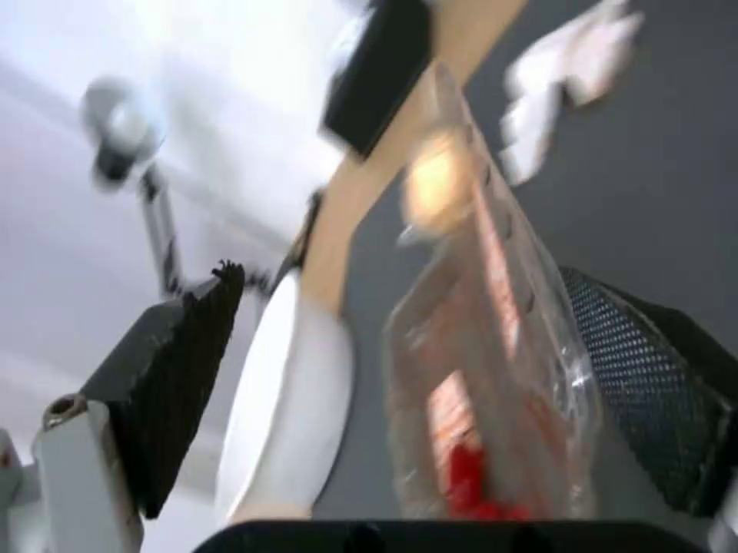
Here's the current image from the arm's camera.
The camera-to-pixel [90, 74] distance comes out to 78.2cm.
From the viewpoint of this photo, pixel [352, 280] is 54.9cm away.
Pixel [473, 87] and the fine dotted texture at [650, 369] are 38.4cm apart.
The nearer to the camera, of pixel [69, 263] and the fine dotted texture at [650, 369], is the fine dotted texture at [650, 369].
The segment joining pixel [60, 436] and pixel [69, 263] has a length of 125.9cm.
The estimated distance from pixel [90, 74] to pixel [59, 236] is 52.4cm.
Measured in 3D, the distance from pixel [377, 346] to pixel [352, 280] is 14.4cm.
